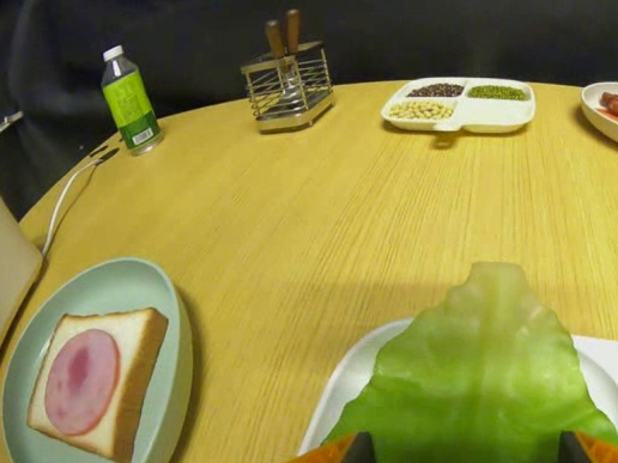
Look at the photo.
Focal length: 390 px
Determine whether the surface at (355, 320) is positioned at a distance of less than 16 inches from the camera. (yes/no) Yes
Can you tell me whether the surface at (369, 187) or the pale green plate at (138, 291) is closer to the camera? The pale green plate at (138, 291)
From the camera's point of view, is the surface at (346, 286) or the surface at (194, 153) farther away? The surface at (194, 153)
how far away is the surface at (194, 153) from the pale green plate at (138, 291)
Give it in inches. 11.6 inches
